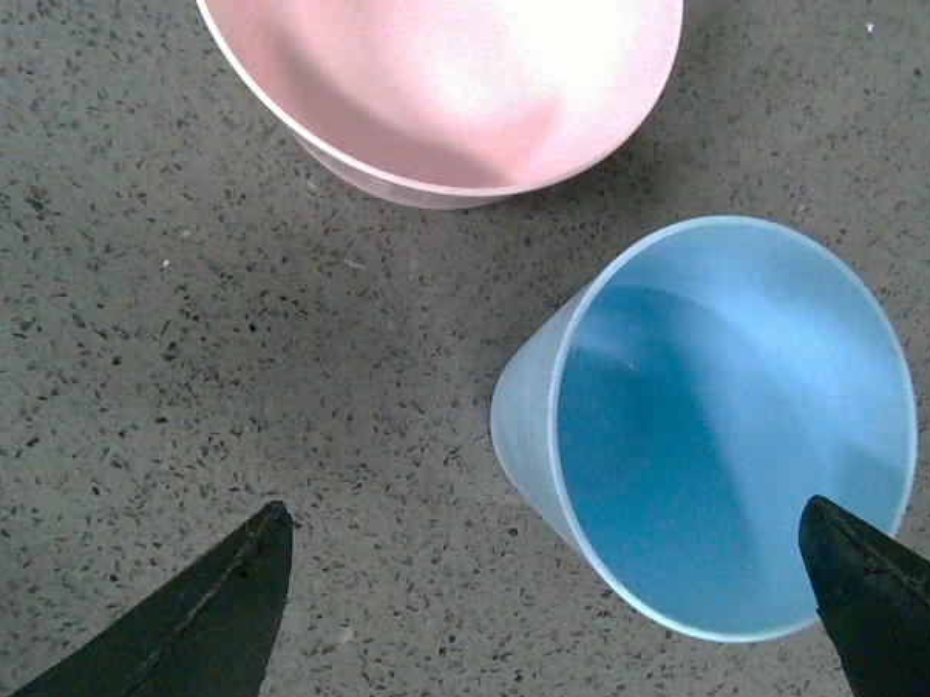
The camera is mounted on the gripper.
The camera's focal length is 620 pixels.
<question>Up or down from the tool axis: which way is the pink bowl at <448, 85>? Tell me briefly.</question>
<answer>Go up.</answer>
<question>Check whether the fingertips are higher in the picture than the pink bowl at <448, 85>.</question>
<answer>No.</answer>
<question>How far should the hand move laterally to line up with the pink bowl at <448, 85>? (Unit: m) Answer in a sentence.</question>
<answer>The side offset from the fingertips to the pink bowl at <448, 85> works out to 0.022 metres left.</answer>
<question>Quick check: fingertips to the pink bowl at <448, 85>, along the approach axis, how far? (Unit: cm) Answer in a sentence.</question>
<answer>Only counting the approach direction, the pink bowl at <448, 85> is forward of the fingertip plane by 12.8 centimetres.</answer>
